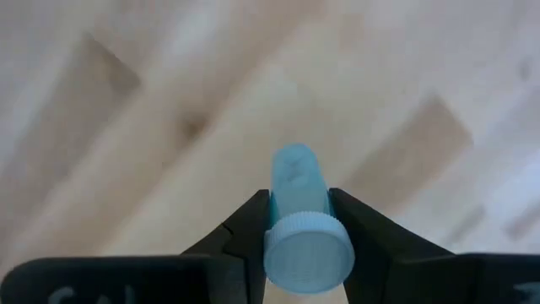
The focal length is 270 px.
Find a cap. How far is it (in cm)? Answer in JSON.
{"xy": [308, 246], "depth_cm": 7.3}
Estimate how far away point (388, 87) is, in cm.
17.2
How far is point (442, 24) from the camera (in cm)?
16.5
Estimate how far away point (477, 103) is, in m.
0.177
